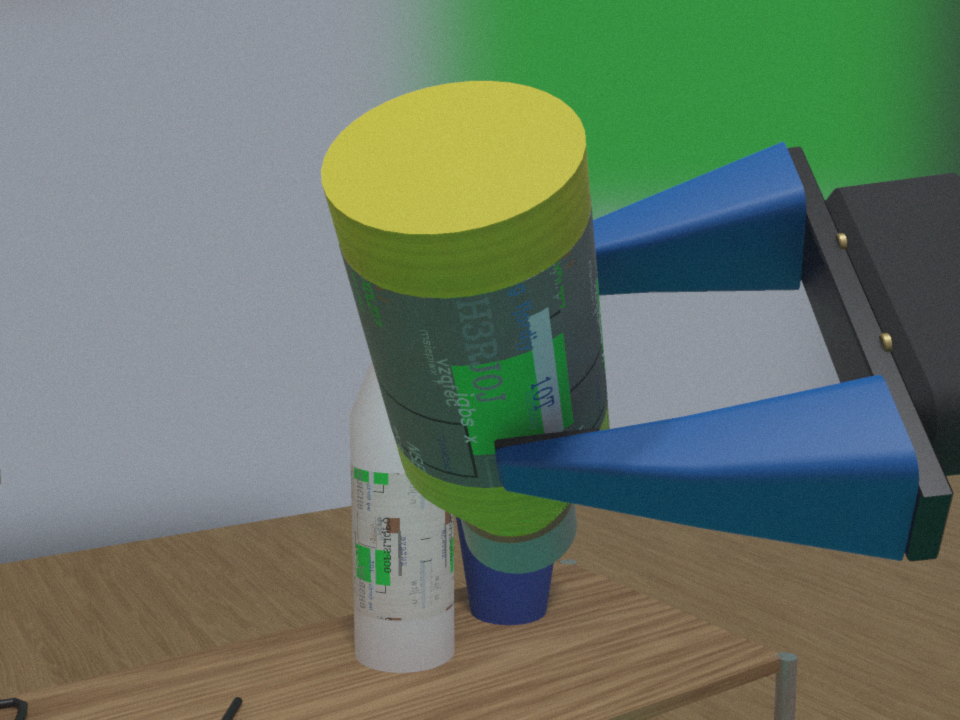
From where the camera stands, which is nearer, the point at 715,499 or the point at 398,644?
the point at 715,499

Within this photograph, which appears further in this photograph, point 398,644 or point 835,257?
point 398,644

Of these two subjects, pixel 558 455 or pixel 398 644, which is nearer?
pixel 558 455

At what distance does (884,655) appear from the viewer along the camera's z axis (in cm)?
308.1

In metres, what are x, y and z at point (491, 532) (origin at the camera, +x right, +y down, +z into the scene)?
(0.003, 0.043, 0.274)

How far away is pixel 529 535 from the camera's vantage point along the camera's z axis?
10.88 inches

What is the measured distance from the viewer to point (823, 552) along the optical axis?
3956 mm

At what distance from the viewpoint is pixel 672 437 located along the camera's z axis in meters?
0.221

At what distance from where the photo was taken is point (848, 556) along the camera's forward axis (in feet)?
12.833

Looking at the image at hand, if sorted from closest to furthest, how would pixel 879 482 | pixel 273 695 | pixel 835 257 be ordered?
pixel 879 482 < pixel 835 257 < pixel 273 695

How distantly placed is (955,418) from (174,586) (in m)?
3.678

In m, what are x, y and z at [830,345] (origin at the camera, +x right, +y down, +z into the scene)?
(0.080, -0.003, 0.254)

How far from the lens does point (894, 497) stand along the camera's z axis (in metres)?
0.205

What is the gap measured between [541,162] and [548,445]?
58 millimetres

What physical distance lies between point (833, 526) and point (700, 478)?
0.028 meters

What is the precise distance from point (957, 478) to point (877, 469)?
520.3 centimetres

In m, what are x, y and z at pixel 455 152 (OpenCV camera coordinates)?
(-0.005, -0.040, 0.213)

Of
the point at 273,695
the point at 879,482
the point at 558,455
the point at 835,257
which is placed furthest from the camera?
the point at 273,695

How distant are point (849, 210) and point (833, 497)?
8.0 centimetres

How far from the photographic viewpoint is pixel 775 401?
0.219 meters

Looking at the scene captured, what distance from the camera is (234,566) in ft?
12.600

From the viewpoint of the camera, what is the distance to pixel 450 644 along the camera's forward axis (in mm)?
835

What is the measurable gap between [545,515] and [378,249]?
8.6cm
